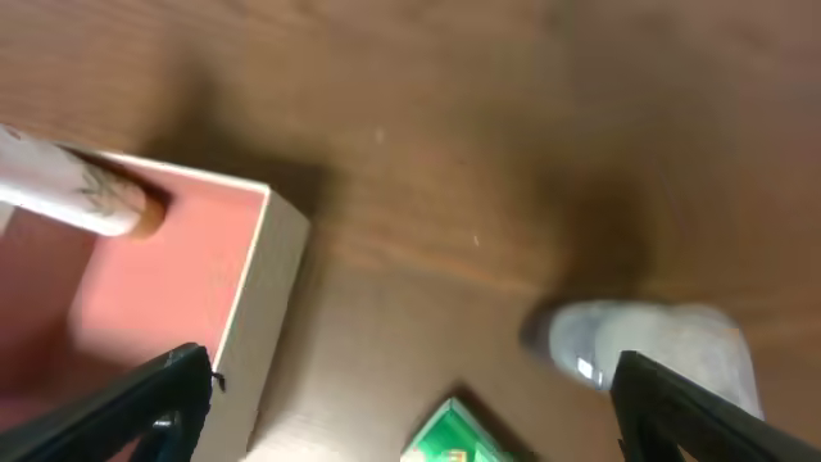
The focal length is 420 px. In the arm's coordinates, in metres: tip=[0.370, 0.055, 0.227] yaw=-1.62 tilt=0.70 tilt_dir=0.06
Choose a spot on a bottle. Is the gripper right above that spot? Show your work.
Bottle: at (64, 188)
Going straight down, the gripper lands at: (434, 353)
Offset right in the image ≈ -0.234 m
Offset up in the image ≈ 0.102 m
Image right, in the arm's axes = (cos(yaw), sin(yaw)) = (cos(-1.62), sin(-1.62)) = (-0.049, -0.999)
Image up, in the arm's axes = (-sin(yaw), cos(yaw)) = (0.999, -0.049)
Move = offset right × image right + offset up × image up = -0.234 × (-0.049, -0.999) + 0.102 × (0.999, -0.049) = (0.113, 0.229) m
Goal = tip + move = (0.370, 0.055) + (0.113, 0.229) = (0.483, 0.284) m
Distance to move = √(0.113² + 0.229²) = 0.255 m
Lined up (within 0.02 m)? 0.255 ≥ 0.02, so no
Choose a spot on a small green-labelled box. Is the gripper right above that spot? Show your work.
Small green-labelled box: at (452, 440)
Going straight down, the gripper lands at: (434, 353)
Offset right in the image ≈ 0.012 m
Offset up in the image ≈ -0.056 m
Image right, in the arm's axes = (cos(yaw), sin(yaw)) = (cos(-1.62), sin(-1.62)) = (-0.049, -0.999)
Image up, in the arm's axes = (-sin(yaw), cos(yaw)) = (0.999, -0.049)
Move = offset right × image right + offset up × image up = 0.012 × (-0.049, -0.999) + (-0.056) × (0.999, -0.049) = (-0.057, -0.009) m
Goal = tip + move = (0.370, 0.055) + (-0.057, -0.009) = (0.313, 0.046) m
Distance to move = √((-0.057)² + (-0.009)²) = 0.058 m
Lined up (within 0.02 m)? 0.058 ≥ 0.02, so no
